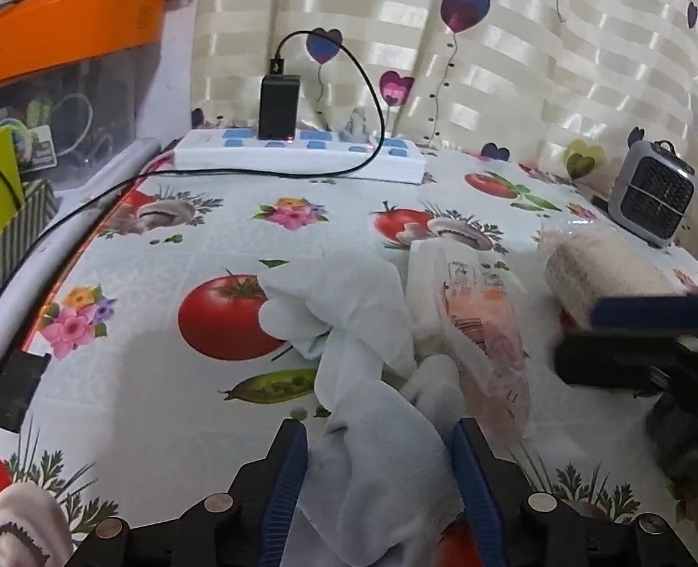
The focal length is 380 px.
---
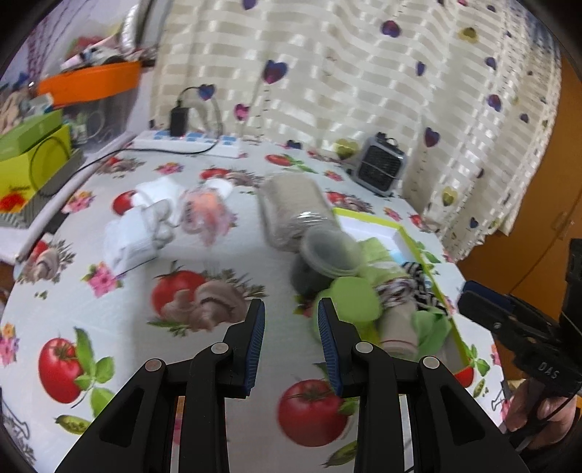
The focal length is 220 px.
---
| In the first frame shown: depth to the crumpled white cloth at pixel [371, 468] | 102 mm |
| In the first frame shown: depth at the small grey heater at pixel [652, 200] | 393 mm |
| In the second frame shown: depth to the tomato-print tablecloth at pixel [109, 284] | 177 mm |
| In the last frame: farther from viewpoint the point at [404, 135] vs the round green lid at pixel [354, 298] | The point at [404, 135] |
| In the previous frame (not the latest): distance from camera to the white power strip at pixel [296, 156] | 357 mm |
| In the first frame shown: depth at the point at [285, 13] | 361 mm |
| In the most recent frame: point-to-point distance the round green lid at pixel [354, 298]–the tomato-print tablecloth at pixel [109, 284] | 247 mm |
